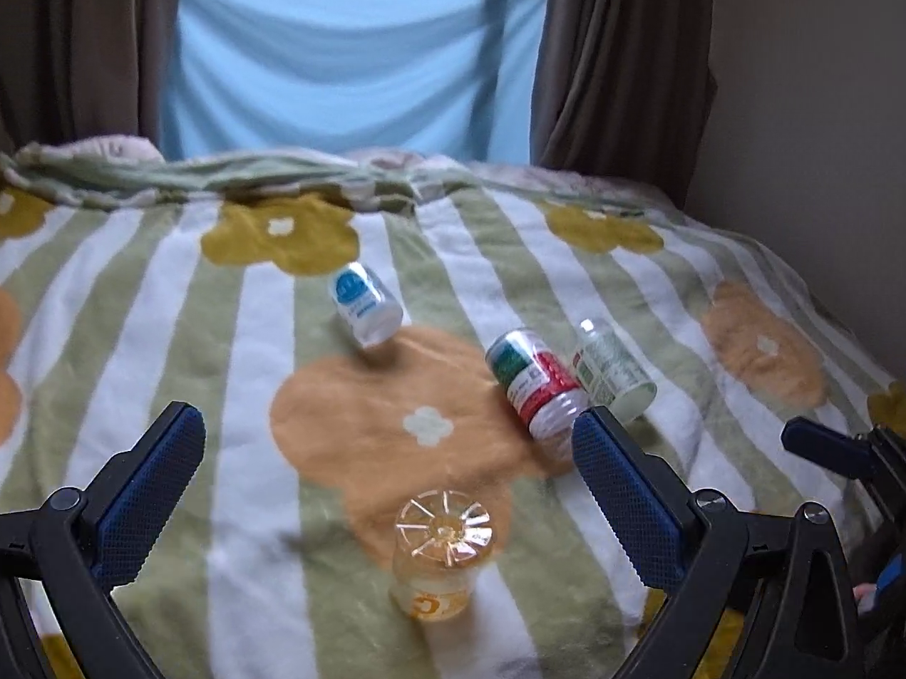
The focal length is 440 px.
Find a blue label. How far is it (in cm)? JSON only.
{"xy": [366, 303], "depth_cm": 45.9}
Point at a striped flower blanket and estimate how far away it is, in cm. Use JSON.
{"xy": [34, 303], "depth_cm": 41.7}
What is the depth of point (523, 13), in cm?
109.0
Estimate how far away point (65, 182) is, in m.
0.643
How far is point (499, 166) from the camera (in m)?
1.074
